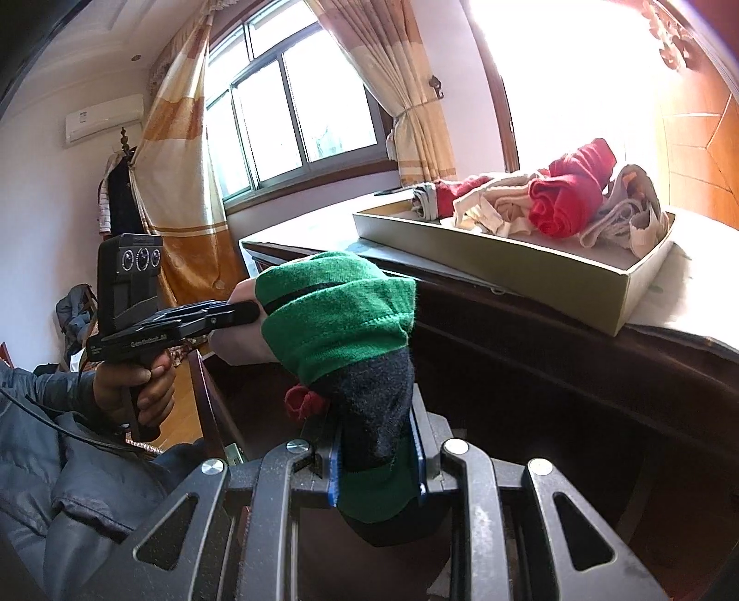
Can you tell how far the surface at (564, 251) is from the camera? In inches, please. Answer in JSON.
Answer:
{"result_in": 7.5}
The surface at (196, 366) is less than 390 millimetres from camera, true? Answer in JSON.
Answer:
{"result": true}
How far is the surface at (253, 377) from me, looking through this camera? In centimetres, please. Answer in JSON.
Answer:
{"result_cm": 35.0}
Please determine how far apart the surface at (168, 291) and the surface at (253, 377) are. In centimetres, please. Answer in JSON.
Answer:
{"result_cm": 189.3}
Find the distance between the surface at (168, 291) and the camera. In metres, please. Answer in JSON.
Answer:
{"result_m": 1.677}
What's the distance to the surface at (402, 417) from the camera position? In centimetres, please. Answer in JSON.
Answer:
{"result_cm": 9.4}
